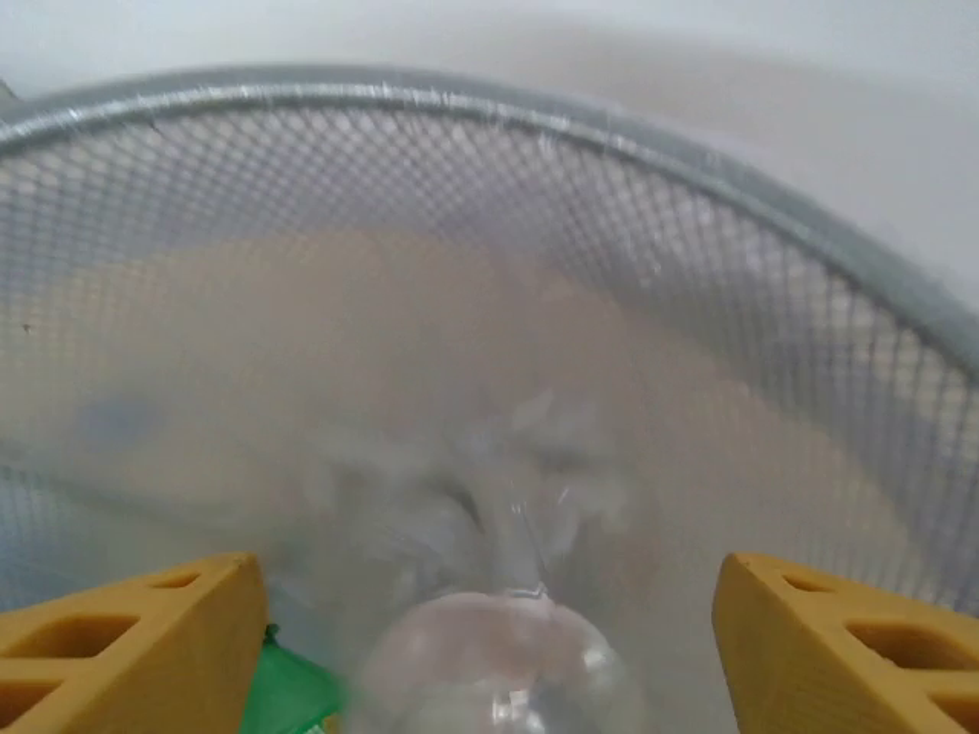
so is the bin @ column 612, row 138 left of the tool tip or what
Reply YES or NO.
NO

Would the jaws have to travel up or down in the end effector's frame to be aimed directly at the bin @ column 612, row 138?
up

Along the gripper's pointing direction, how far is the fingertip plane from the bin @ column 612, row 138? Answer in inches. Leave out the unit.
1.5

